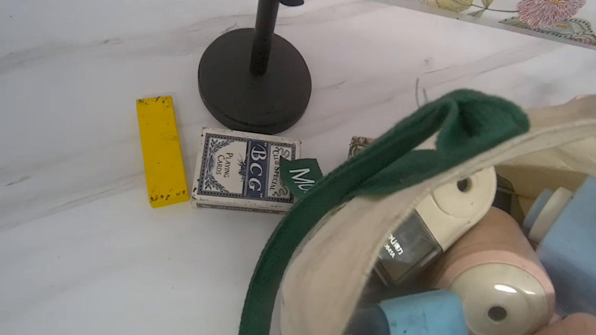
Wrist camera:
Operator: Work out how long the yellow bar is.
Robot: Roughly 9.3 centimeters.
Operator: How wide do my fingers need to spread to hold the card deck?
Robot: Best guess: 7.1 centimeters.
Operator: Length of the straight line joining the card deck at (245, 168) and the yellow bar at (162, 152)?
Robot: About 7.0 centimeters apart.
